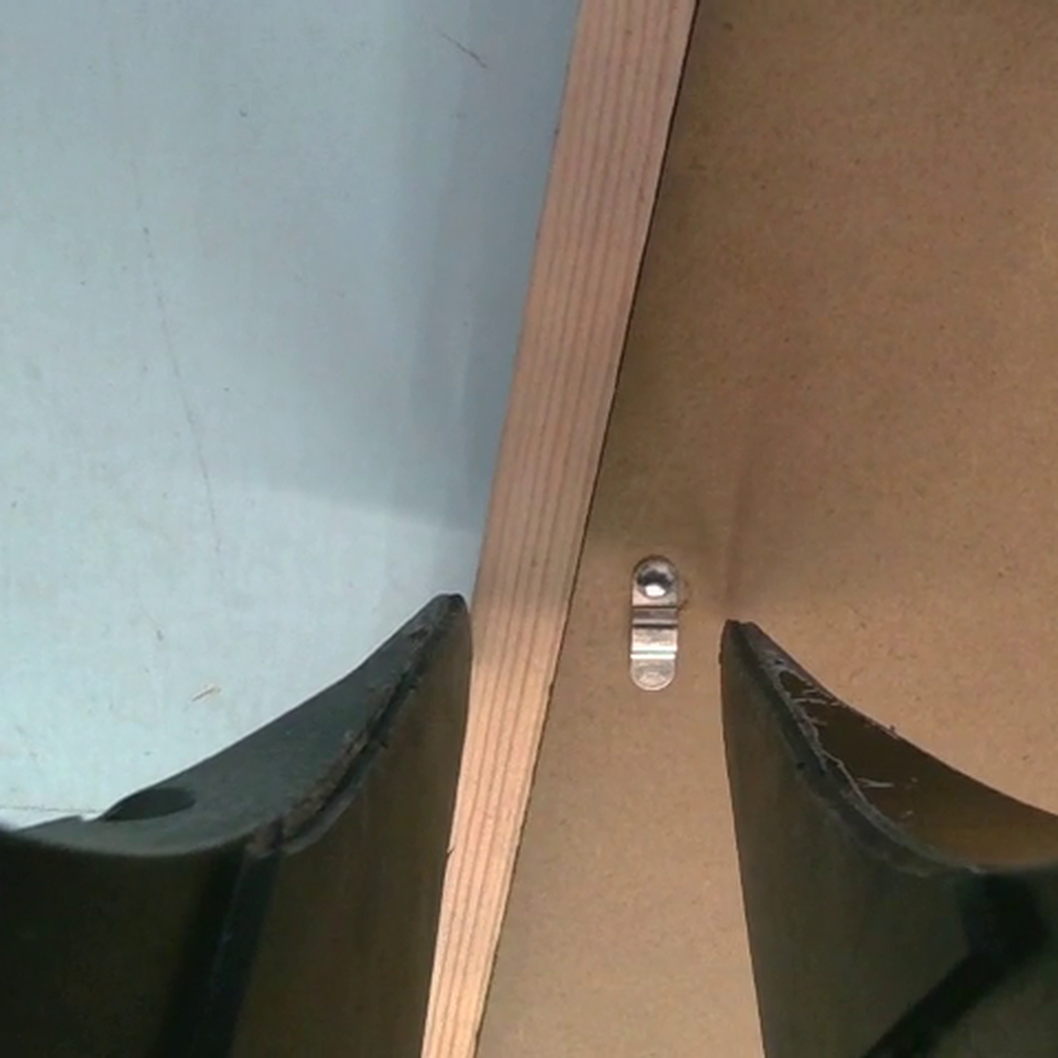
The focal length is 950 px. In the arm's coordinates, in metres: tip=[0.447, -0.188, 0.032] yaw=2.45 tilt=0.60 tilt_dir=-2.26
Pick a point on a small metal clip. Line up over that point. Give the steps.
Small metal clip: pixel (660, 583)
Where the gripper would land: (599, 613)
Offset right in the image ≈ 0.010 m
Offset up in the image ≈ 0.005 m
Image right, in the arm's axes = (cos(yaw), sin(yaw)) = (cos(2.45), sin(2.45)) = (-0.770, 0.638)
Image up, in the arm's axes = (-sin(yaw), cos(yaw)) = (-0.638, -0.770)
Move = offset right × image right + offset up × image up = 0.010 × (-0.770, 0.638) + 0.005 × (-0.638, -0.770) = (-0.011, 0.003) m
Target = tip + move = (0.447, -0.188) + (-0.011, 0.003) = (0.436, -0.185) m
Distance to move = √((-0.011)² + 0.003²) = 0.011 m
Already lined up (within 0.02 m)? 0.011 < 0.02, so yes
